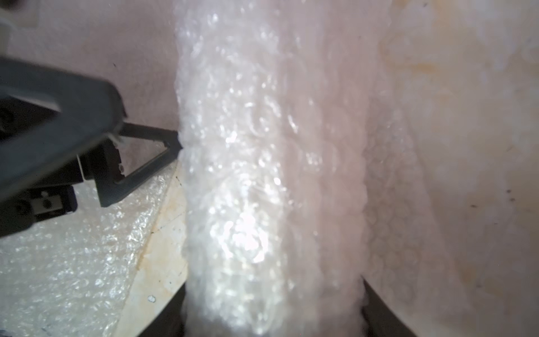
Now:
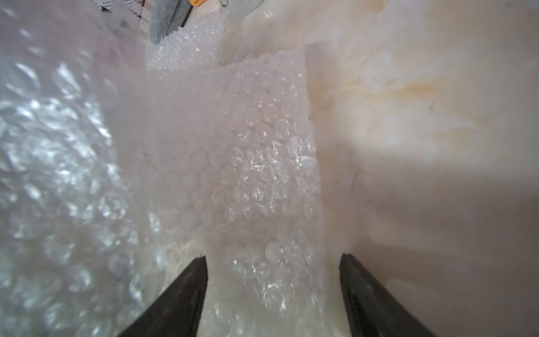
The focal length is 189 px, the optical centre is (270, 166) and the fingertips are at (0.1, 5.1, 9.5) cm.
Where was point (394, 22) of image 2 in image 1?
[415, 20]
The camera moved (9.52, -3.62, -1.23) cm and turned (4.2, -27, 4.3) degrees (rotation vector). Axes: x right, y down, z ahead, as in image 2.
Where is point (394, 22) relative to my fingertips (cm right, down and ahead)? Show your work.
Same point in image 1: (415, 20)
Lens distortion: small
With the camera's turn undone = (415, 20) rotated by (-4.2, 27, -4.3) degrees = (609, -76)
Parallax in x = 609 - 394 = 215 px
Pixels from centre = 609 - 270 = 339 px
Depth = (focal length · move right - pixels from centre · move ahead) / parallax = (189 · 9.52 - 339 · (-1.23)) / 215 = (1799.28 - (-416.97)) / 215 = 2216.25 / 215 = 10.3 cm
Right of the camera ≈ 6.8 cm
Down from the camera ≈ -7.3 cm
From the fingertips = (right, down, depth) - fingertips = (6.8, -7.3, 10.3) - (0.1, 5.1, 9.5) = (6.7, -12.4, 0.8) cm
If I closed now, would that point be between the fingertips? no
